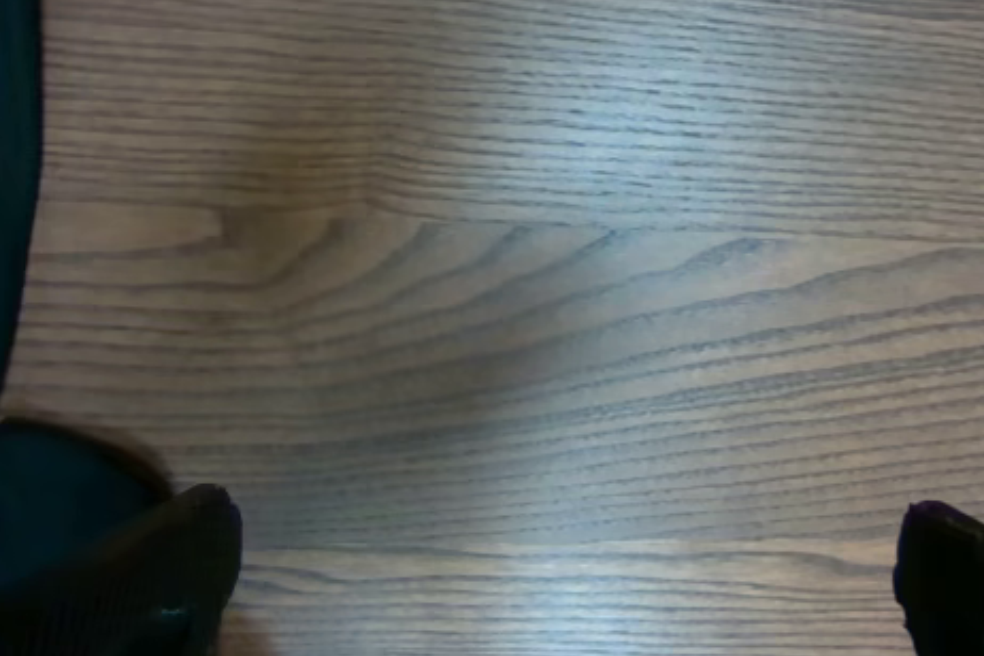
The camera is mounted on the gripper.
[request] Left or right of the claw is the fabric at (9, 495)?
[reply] Left.
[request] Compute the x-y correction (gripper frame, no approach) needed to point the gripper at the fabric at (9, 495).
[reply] 185 mm left, then 90 mm down.
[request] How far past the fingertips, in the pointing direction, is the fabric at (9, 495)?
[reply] 100 mm.
